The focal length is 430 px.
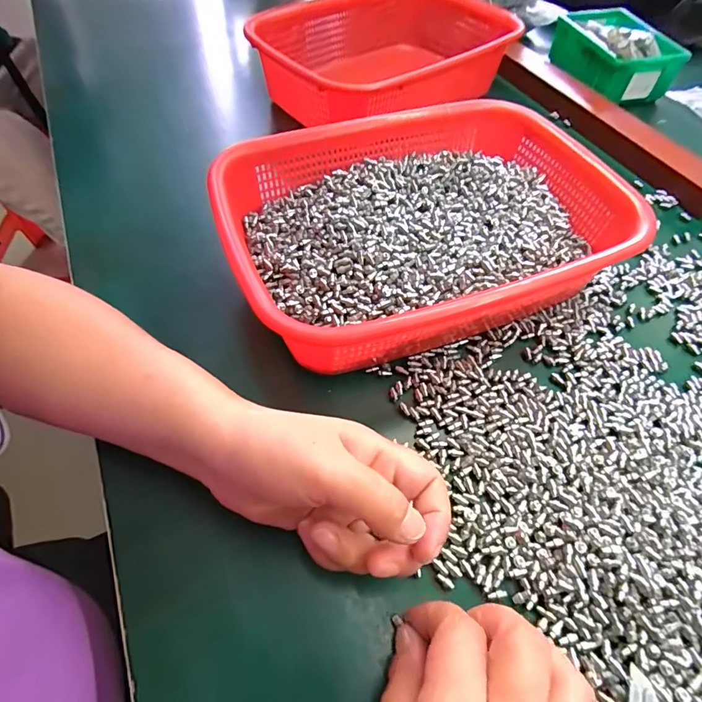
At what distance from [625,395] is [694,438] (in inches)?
1.75

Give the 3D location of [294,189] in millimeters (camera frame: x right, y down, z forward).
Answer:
(-47, -136, 359)

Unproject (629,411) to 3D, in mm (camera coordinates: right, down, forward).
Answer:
(186, 40, 285)

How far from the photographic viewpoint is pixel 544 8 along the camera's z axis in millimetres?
640

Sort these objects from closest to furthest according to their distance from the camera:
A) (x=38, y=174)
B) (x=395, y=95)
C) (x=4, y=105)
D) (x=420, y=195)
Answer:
1. (x=420, y=195)
2. (x=395, y=95)
3. (x=38, y=174)
4. (x=4, y=105)

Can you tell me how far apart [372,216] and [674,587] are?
0.954 feet

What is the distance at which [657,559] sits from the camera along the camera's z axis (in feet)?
0.73

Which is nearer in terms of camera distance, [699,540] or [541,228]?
[699,540]

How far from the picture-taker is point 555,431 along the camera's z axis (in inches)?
10.87

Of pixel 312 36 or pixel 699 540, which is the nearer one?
pixel 699 540

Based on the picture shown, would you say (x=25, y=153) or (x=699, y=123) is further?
(x=25, y=153)

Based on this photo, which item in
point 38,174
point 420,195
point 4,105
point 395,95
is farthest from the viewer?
point 4,105

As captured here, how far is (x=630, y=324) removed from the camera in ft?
1.09

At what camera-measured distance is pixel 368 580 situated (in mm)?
226

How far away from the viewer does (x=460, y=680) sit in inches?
6.25

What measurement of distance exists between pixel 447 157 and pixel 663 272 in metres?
0.21

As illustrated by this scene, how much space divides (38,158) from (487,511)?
3.014 ft

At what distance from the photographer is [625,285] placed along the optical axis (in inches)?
13.94

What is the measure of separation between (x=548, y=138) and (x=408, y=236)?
162mm

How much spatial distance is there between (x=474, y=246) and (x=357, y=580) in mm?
235

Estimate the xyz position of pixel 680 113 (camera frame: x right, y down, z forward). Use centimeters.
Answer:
(41.4, -29.9, 53.6)

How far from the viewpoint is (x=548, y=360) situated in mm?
309

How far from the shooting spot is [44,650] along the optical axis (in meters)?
0.20
